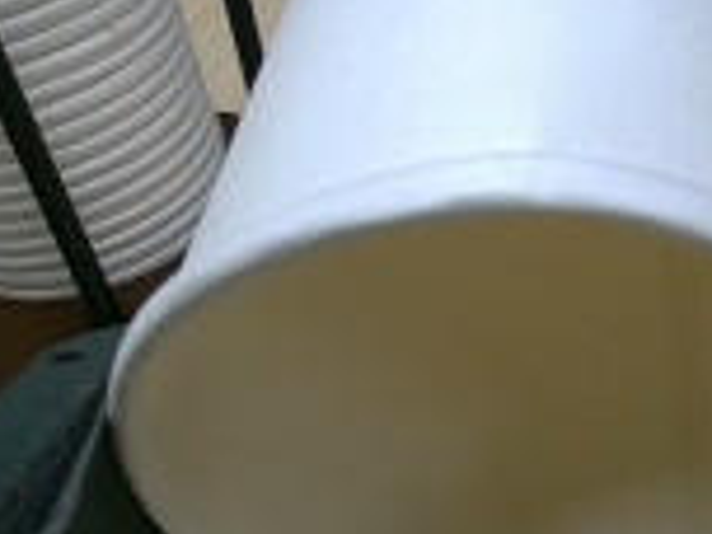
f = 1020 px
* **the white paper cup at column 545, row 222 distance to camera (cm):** 5.3
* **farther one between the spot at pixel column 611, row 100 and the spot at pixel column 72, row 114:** spot at pixel column 72, row 114
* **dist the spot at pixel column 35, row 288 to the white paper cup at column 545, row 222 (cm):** 20.7
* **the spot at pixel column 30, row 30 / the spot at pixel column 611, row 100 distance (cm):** 17.2
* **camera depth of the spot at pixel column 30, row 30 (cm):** 20.6
